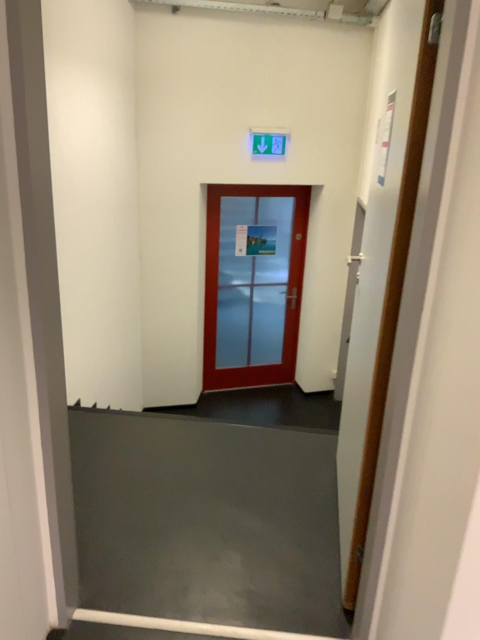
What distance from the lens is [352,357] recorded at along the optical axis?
6.67 ft

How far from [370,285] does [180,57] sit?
9.98ft

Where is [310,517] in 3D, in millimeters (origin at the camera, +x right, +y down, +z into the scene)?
(294, 848, 2223)

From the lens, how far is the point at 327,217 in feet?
16.3

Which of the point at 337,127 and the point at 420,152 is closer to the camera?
the point at 420,152

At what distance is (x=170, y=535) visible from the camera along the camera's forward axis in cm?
209

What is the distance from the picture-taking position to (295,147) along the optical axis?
464 centimetres

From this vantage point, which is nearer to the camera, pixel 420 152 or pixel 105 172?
pixel 420 152

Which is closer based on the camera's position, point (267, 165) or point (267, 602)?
point (267, 602)

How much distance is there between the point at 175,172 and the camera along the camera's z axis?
4395 mm

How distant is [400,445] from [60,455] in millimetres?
945

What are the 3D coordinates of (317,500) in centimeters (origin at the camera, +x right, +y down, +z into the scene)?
(34, 81, 233)

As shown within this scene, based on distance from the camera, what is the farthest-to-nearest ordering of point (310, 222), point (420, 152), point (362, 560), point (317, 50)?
point (310, 222)
point (317, 50)
point (362, 560)
point (420, 152)

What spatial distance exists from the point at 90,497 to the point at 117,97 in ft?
9.00

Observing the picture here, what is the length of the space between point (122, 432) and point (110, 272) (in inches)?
55.5

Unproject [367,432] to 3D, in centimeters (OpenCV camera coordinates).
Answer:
(38, 36, 159)

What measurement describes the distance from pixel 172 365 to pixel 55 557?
3.31 meters

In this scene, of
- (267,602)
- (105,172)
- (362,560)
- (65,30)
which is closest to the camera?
(362,560)

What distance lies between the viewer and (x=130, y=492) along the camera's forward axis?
2.32 meters

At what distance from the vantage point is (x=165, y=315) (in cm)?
475

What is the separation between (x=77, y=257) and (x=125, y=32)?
1734 mm

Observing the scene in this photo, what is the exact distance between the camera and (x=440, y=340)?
1.12 meters

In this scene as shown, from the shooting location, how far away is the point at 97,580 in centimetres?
187
